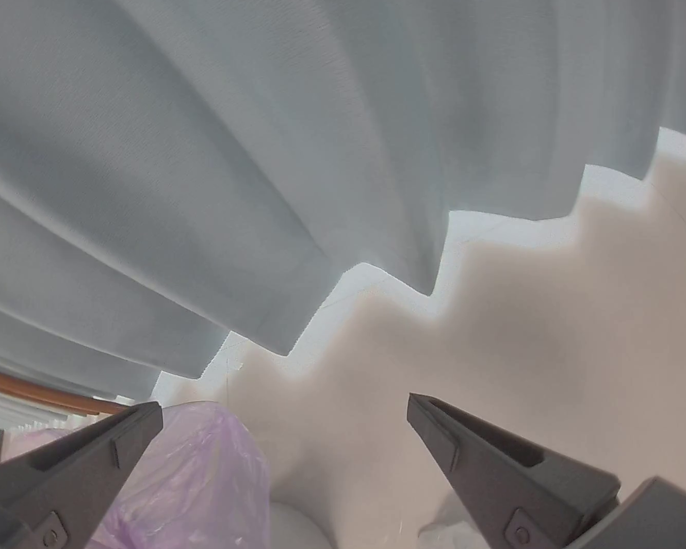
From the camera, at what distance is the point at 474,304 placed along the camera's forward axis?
0.41 meters

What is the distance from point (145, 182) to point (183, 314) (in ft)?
0.88

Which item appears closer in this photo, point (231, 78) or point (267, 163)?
point (231, 78)

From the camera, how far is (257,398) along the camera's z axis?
0.47m

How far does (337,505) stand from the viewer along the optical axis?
32.2cm

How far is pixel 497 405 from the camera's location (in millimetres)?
327

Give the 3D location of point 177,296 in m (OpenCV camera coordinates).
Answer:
(-0.160, 0.022, 0.226)

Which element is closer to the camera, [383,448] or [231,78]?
[231,78]

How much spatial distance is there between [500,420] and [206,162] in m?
0.46

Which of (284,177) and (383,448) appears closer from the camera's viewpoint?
(284,177)

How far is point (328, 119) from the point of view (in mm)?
176

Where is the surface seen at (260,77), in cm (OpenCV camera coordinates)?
(-5.4, -14.5, 16.1)

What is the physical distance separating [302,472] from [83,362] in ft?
1.45

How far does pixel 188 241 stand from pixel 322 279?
21.5 centimetres

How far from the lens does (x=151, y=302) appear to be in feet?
1.06

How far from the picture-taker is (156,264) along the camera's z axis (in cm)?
20.0

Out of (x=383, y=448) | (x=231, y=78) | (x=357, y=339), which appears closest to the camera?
(x=231, y=78)

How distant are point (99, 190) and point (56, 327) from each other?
0.23 meters

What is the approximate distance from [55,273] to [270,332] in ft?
0.97

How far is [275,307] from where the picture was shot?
1.113 ft

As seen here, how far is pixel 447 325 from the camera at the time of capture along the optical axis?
1.361ft

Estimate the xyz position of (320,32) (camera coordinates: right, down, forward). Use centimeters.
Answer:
(-0.6, -13.6, 11.8)

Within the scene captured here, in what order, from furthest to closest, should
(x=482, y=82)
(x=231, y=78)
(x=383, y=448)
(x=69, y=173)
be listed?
(x=383, y=448) → (x=482, y=82) → (x=231, y=78) → (x=69, y=173)
